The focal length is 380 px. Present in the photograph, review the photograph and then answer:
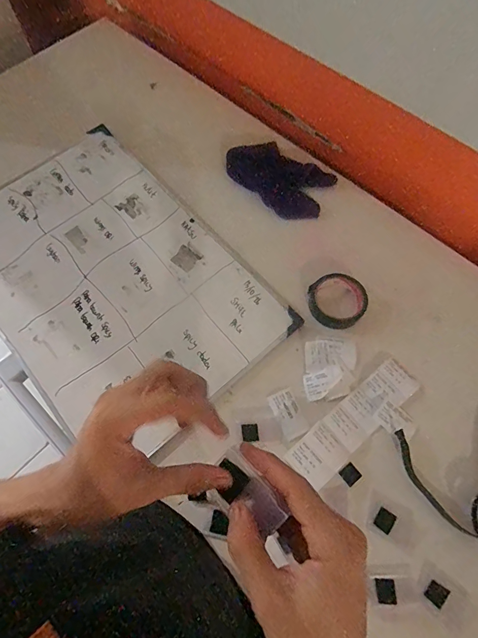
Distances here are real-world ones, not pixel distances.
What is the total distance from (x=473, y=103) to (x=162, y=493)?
84.2 centimetres

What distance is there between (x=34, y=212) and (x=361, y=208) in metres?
0.604

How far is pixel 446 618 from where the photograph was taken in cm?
47.7

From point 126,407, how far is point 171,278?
0.409 metres

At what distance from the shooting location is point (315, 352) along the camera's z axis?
0.613 m

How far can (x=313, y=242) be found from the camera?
0.712 metres

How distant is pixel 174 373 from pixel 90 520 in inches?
4.49

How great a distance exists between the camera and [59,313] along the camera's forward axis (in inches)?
24.92

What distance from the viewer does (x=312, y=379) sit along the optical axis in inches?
23.26

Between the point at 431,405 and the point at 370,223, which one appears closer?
the point at 431,405

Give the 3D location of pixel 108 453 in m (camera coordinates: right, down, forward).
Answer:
(-0.091, 0.094, 0.264)

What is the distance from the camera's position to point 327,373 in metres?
0.583

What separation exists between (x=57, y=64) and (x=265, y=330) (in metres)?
0.796

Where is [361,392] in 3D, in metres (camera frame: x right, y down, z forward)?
(0.190, 0.114, 0.587)

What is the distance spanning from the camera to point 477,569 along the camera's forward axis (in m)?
0.491

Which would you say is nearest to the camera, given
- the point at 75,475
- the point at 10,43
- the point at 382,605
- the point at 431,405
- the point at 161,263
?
the point at 75,475

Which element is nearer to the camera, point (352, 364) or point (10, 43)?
point (352, 364)

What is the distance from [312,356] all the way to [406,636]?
14.67 inches

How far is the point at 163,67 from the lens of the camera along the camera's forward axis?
0.865m

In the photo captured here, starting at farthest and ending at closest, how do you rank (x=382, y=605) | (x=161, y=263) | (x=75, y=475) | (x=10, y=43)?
(x=10, y=43) > (x=161, y=263) > (x=382, y=605) > (x=75, y=475)

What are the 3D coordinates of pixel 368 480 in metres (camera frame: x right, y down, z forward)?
(0.185, 0.230, 0.540)

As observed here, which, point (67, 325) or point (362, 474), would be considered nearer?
point (362, 474)

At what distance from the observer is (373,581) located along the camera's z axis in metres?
0.491
